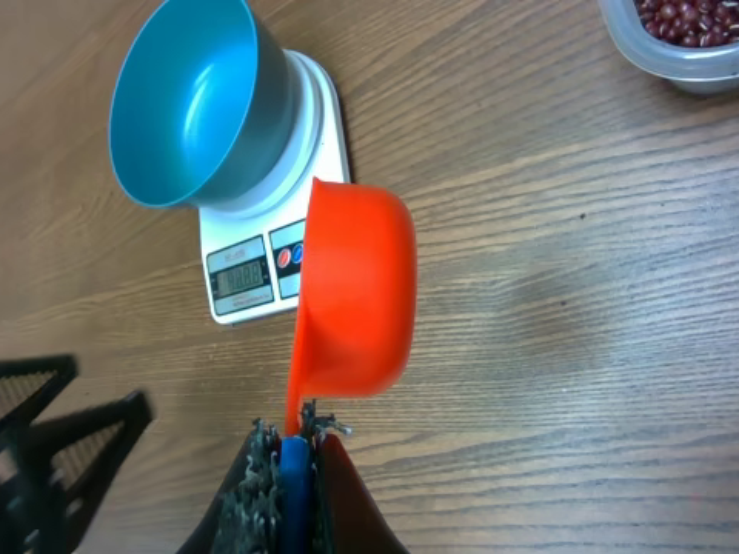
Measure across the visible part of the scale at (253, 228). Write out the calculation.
Actual size ~ 22.0 cm
Opposite edges: (220, 321), (325, 72)
Size in the image = sqrt((325 - 220)**2 + (321 - 72)**2) = 270 px
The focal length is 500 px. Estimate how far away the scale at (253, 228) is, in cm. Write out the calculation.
Distance = focal length * actual size / size in the image = 500 * 22.0 / 270 = 40.7 cm
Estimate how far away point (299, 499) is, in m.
0.073
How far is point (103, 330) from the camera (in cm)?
56.0
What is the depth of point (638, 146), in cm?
27.3
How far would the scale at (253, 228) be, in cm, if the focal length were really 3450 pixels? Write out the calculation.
Distance = focal length * actual size / size in the image = 3450 * 22.0 / 270 = 281.1 cm
